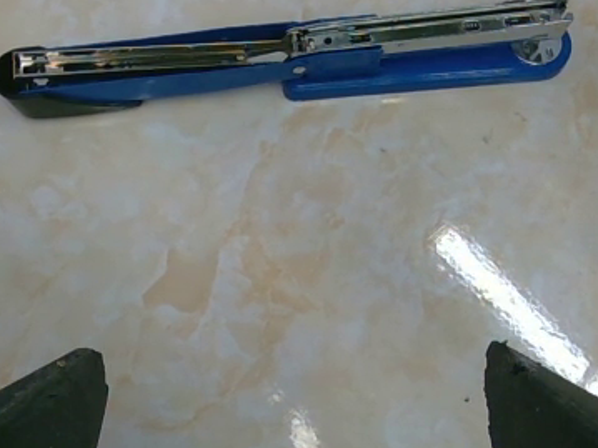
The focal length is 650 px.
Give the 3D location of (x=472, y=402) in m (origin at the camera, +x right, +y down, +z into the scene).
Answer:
(0.081, 0.084, 0.300)

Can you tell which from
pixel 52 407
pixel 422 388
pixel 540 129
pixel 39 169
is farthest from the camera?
pixel 540 129

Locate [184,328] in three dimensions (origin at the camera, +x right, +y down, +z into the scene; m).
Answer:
(-0.054, 0.050, 0.302)

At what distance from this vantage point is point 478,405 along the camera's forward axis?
0.30 metres

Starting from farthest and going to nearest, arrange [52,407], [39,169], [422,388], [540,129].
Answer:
[540,129] > [39,169] > [422,388] > [52,407]

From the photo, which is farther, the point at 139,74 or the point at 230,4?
the point at 230,4

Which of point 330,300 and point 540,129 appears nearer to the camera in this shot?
point 330,300

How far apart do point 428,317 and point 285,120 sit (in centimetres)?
12.2

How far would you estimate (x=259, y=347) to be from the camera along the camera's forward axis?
302 mm

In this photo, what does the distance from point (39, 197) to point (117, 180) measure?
0.04 metres

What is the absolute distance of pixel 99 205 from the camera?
1.043 ft

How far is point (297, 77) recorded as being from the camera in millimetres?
329

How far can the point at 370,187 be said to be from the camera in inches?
12.95

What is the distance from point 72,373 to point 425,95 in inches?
10.39

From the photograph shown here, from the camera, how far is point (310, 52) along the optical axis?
1.044 feet

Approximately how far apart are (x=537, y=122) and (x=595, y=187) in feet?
0.15

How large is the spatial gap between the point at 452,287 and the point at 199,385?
130 mm

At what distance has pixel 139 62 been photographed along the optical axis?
31.4cm

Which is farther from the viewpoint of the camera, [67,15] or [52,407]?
[67,15]

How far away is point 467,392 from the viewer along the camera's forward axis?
11.84 inches

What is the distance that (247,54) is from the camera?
320 mm

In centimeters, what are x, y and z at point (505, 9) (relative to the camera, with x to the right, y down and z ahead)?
(10.1, -10.5, 33.0)

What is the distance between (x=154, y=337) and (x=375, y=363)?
105 mm
